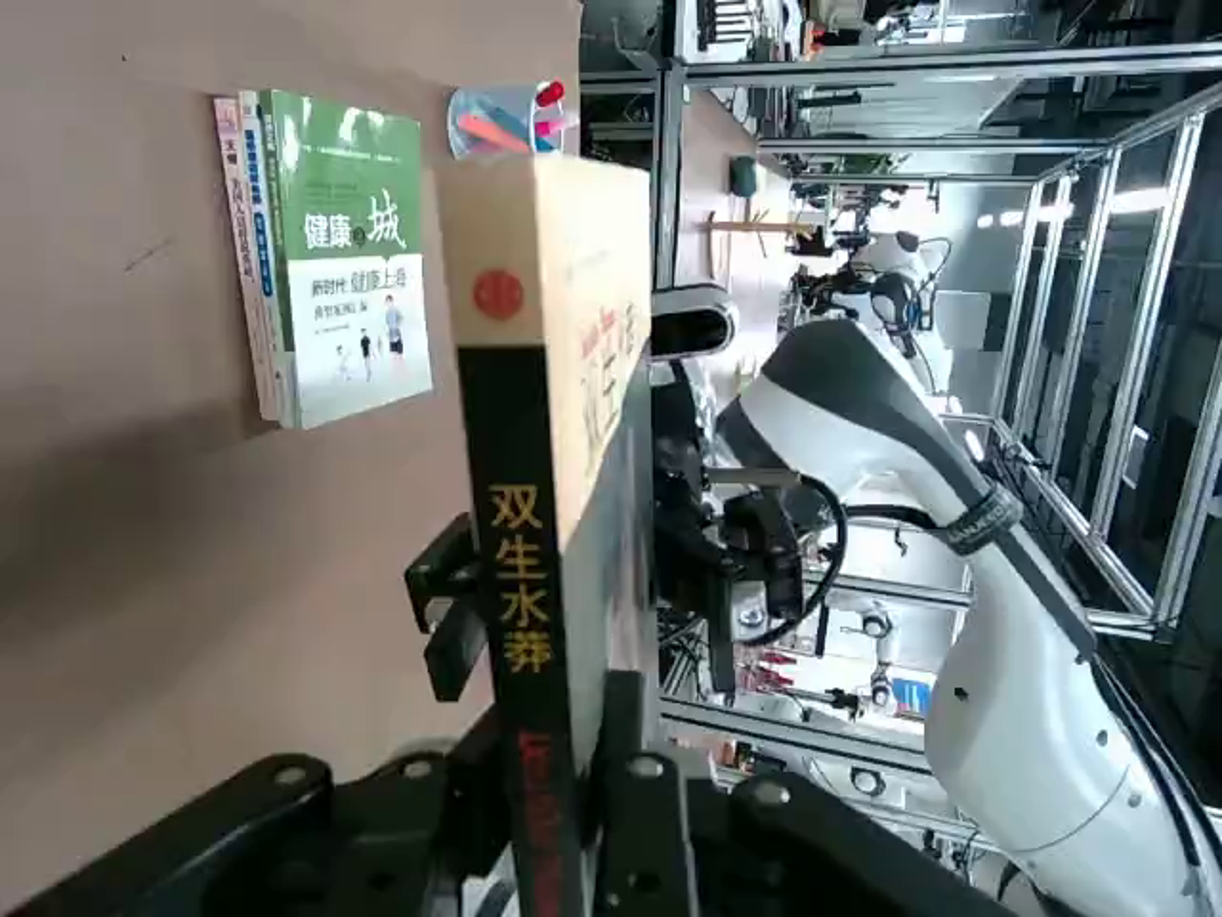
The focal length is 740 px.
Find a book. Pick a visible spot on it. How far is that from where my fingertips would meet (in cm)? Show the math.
Where the fingertips would meet: at (575, 709), depth ~ 15.6 cm
Book: at (340, 161), depth ~ 56.4 cm
Forward = object depth - fingertip depth = 56.4 - 15.6 = 40.8 cm
Right of the fingertips ~ -20.1 cm
Down from the fingertips ~ -28.6 cm
Straight-line distance = sqrt(forward**2 + right**2 + down**2) = sqrt(40.8**2 + (-20.1)**2 + (-28.6)**2) = 53.7 cm
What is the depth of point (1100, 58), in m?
1.396
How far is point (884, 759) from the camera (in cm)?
123.7
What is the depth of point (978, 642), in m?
0.475
